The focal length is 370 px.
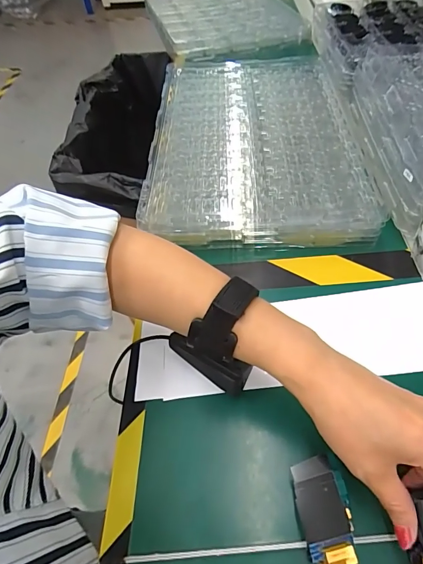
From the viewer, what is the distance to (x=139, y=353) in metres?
0.36

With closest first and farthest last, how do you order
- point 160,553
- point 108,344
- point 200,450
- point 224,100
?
point 160,553, point 200,450, point 224,100, point 108,344

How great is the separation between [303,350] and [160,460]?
0.500 ft

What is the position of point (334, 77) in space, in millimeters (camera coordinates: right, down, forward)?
(205, -341, 562)

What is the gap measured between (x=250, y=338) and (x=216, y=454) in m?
0.12

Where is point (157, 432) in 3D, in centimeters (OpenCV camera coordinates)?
(-4.3, 12.2, 32.0)

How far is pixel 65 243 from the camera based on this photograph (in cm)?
24.7

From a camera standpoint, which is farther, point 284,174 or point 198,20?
point 198,20

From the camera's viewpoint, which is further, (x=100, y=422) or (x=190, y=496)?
(x=100, y=422)

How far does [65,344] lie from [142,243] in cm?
105.0

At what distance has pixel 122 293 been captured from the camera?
27.6cm

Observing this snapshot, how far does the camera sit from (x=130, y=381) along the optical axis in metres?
0.35

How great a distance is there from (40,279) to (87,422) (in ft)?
3.13

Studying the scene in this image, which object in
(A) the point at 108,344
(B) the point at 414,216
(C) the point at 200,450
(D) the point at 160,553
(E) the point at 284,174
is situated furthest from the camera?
(A) the point at 108,344

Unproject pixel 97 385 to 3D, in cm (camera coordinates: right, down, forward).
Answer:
(-33.1, 29.9, 116.1)

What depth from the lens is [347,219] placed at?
364 millimetres

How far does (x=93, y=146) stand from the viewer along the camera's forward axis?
862 mm

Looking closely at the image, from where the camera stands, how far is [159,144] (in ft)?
1.52

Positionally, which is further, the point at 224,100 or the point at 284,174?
the point at 224,100

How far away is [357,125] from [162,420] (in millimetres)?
467

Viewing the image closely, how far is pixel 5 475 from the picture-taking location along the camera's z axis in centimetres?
25.8

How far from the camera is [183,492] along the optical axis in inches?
11.61

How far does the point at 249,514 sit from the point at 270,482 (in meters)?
0.03
